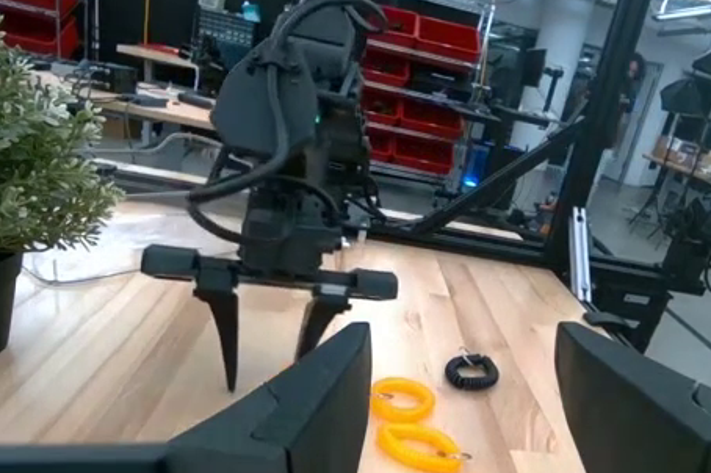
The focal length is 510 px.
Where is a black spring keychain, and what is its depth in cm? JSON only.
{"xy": [476, 362], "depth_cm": 48.0}
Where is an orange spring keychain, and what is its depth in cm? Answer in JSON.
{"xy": [393, 386], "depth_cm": 42.2}
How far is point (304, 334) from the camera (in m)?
0.40
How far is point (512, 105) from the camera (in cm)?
388.2
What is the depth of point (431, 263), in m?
0.73
